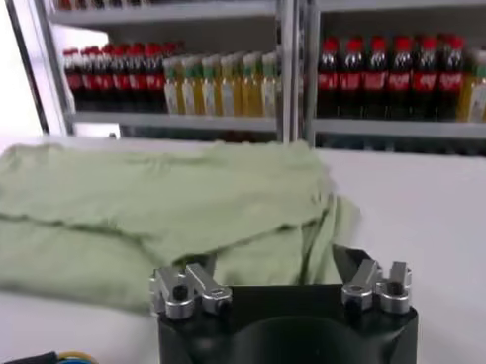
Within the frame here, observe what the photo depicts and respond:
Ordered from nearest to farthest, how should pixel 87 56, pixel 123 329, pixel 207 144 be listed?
1. pixel 123 329
2. pixel 207 144
3. pixel 87 56

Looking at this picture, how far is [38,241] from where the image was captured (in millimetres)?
353

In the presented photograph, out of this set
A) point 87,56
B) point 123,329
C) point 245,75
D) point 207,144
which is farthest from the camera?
point 87,56

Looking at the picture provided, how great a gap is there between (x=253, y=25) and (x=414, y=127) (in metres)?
0.751

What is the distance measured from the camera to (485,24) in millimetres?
1062

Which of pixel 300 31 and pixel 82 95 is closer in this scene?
pixel 300 31

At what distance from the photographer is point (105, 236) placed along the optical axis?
0.352m

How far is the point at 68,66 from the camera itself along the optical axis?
1.315m

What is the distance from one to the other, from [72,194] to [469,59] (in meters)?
1.061

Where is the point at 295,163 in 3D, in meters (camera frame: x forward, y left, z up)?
(0.495, -0.081, 0.028)

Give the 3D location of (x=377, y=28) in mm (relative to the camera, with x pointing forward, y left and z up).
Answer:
(1160, -491, 557)

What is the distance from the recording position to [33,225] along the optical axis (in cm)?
38.1

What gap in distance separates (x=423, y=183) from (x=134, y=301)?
1.207 ft

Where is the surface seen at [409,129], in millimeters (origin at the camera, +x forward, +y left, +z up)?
(956, -504, 157)

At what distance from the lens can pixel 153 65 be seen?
1.198 m

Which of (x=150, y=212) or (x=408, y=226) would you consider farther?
(x=150, y=212)

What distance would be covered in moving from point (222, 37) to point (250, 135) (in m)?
0.435

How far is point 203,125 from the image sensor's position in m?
1.188

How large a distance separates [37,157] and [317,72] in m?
0.780

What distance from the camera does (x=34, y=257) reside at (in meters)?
0.326

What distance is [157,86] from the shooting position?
121.5 centimetres

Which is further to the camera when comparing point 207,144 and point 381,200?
point 207,144

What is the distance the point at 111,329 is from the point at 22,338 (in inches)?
2.35
